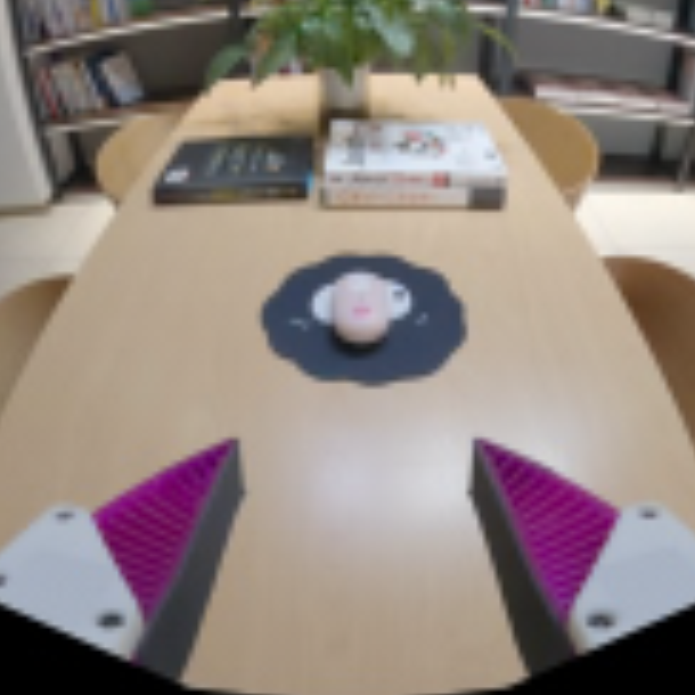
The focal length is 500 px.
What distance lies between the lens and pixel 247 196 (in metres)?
0.704

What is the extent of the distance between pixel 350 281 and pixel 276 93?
754mm

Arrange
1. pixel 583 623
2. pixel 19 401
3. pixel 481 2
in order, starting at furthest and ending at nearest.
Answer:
pixel 481 2, pixel 19 401, pixel 583 623

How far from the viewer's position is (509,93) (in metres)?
2.031

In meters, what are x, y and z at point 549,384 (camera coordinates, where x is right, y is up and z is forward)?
(0.200, -0.043, 0.469)

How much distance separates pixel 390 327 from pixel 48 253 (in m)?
2.094

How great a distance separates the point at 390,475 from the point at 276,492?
0.095 m

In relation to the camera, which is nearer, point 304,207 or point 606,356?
point 606,356

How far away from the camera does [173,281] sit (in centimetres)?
58.9

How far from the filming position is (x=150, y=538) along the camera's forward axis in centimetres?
10.5

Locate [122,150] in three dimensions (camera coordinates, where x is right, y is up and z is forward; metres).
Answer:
(-0.508, 0.419, 0.969)

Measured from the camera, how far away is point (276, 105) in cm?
99.9

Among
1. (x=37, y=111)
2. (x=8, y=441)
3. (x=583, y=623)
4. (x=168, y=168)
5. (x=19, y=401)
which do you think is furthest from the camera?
(x=37, y=111)

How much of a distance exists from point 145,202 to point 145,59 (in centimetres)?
187.4

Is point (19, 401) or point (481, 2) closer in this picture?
point (19, 401)

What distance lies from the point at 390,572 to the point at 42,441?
1.141ft

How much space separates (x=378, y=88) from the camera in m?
1.062

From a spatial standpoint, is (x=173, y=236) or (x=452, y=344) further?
(x=173, y=236)

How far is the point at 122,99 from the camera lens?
200.1cm

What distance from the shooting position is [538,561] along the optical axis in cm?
9.5

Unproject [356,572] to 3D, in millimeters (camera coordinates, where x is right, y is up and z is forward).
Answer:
(6, -174, 355)

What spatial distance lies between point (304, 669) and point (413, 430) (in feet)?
0.763

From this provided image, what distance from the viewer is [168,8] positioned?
1785mm
